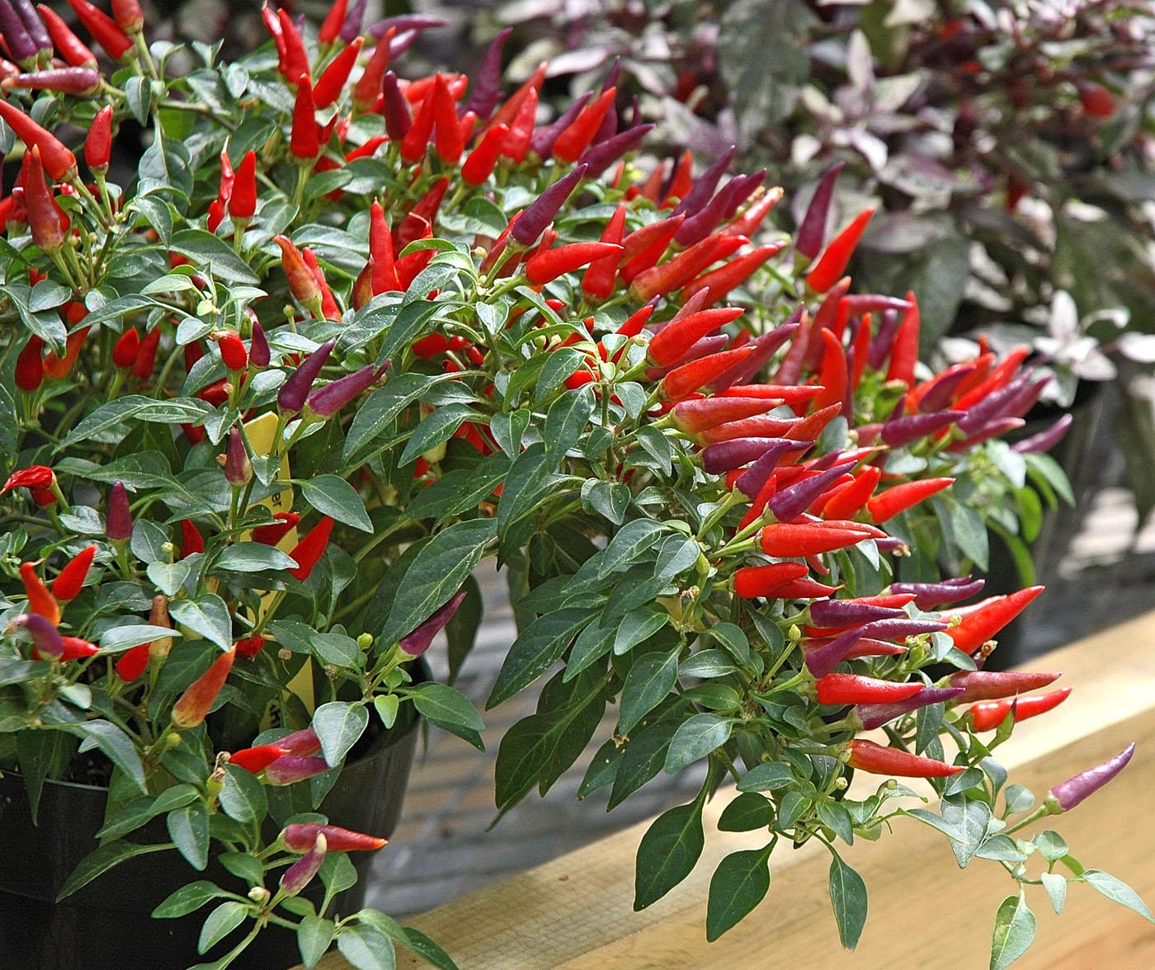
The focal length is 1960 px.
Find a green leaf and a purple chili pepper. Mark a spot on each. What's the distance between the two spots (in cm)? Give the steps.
Green leaf: at (436, 575), depth ≈ 64.6 cm
Purple chili pepper: at (902, 707), depth ≈ 64.0 cm
Gap across the image ≈ 15.8 cm
Depth gap = 64.6 - 64.0 = 0.6 cm
Straight-line distance = sqrt(gap across the image^2 + depth gap^2) = sqrt(15.8^2 + 0.6^2) = 15.8 cm
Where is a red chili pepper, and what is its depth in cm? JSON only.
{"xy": [897, 762], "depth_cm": 64.3}
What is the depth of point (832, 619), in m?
0.638
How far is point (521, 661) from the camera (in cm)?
65.8
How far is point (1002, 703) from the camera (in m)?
0.684
